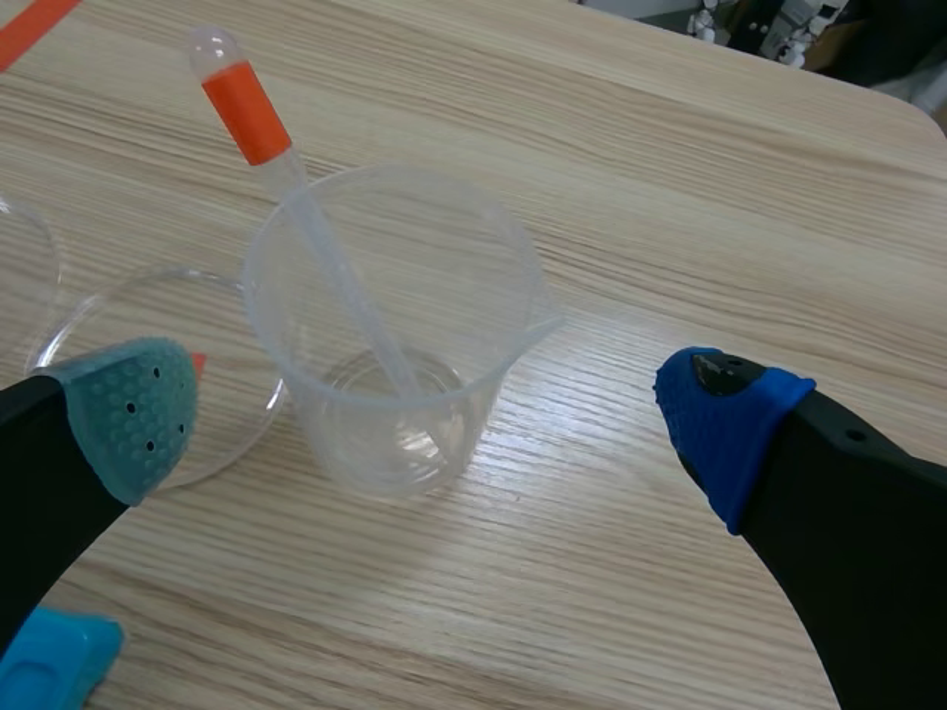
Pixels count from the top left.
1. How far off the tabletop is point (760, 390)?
Its height is 14 centimeters.
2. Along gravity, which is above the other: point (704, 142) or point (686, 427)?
It's point (686, 427).
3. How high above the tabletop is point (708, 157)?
It's 0 centimeters up.
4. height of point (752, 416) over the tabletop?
It's 14 centimeters up.
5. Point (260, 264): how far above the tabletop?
It's 9 centimeters up.
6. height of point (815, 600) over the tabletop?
Its height is 14 centimeters.
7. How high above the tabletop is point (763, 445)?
Its height is 14 centimeters.
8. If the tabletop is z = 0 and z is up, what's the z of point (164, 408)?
It's 12 centimeters up.
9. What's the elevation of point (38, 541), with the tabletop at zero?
Its height is 13 centimeters.
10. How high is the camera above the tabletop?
The camera is at 21 centimeters.
